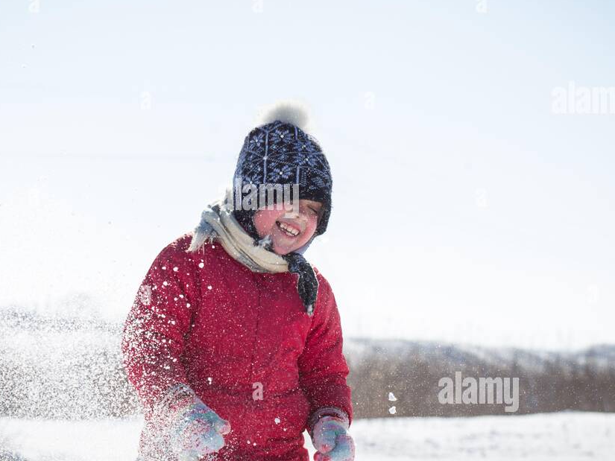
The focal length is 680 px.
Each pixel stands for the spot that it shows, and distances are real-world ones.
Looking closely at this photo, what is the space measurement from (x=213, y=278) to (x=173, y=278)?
0.13 m

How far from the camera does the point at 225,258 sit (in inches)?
87.3

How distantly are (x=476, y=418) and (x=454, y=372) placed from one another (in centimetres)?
78

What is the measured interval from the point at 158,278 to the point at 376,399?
4.65 meters

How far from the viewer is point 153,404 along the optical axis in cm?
194

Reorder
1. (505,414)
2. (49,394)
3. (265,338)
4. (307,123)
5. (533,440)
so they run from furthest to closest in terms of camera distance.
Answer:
(505,414)
(533,440)
(49,394)
(307,123)
(265,338)

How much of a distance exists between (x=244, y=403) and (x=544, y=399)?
232 inches

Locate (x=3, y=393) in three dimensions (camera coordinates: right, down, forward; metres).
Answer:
(-1.57, 0.84, 3.40)

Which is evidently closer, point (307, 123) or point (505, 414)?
point (307, 123)

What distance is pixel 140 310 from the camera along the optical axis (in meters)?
2.09

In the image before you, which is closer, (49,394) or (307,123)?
(307,123)

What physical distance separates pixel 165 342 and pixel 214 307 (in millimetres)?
191

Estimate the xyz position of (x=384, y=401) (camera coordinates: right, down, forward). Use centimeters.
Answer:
(72, 161, 647)

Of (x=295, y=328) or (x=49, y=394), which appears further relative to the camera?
(x=49, y=394)

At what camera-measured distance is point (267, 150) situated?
2.45 meters

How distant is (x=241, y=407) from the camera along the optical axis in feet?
6.80

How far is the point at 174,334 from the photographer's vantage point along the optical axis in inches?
81.0

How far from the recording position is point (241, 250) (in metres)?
2.21

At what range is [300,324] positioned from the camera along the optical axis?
2.27m

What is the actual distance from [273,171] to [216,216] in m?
0.29

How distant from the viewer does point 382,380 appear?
252 inches

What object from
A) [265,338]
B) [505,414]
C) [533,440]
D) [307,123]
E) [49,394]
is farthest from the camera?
[505,414]

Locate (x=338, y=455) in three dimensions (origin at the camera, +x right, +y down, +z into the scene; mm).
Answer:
(94, 706, 2137)
